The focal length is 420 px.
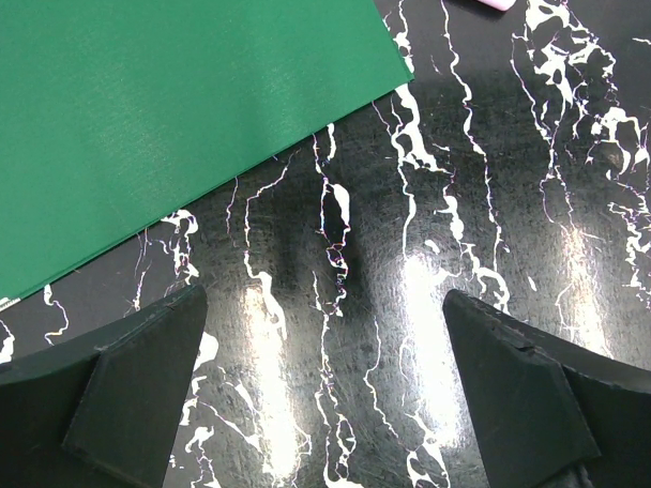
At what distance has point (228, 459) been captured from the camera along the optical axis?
0.27 metres

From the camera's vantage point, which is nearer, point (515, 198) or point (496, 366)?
point (496, 366)

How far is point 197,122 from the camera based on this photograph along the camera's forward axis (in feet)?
0.86

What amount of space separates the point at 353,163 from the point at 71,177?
178 mm

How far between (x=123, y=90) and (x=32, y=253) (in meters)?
0.12

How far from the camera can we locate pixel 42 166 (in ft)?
0.86

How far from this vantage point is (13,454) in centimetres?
6.1

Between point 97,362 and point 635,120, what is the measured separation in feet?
1.05

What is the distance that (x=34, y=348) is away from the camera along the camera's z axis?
272 mm

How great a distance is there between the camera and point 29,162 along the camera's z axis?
0.854 feet

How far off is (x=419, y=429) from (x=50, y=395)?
248 mm

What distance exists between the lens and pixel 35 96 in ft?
0.84

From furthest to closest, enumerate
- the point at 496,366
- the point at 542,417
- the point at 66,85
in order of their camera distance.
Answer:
the point at 66,85 > the point at 496,366 > the point at 542,417

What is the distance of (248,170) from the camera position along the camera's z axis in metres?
0.27

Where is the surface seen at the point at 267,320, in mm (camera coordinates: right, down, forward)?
(-38, 49, 269)

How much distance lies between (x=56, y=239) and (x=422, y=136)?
242 millimetres

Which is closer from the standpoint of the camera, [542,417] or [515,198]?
[542,417]

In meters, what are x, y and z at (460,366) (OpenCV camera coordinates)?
(0.044, 0.040, 0.134)

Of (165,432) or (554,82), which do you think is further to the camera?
(554,82)

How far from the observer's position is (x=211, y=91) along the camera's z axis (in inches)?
10.24

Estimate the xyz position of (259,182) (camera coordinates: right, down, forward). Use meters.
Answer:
(-0.042, -0.039, 0.267)

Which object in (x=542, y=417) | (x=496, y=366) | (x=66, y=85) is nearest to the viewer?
(x=542, y=417)

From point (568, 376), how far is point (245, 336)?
0.22 m
